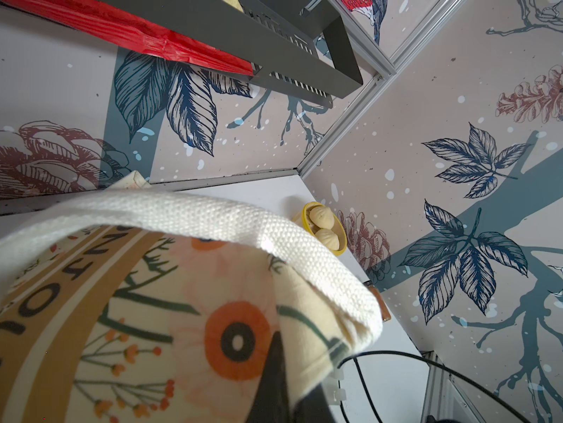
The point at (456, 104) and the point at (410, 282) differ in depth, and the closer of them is the point at (456, 104).
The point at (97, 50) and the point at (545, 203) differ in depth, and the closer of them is the point at (97, 50).
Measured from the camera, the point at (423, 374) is 0.680m away.
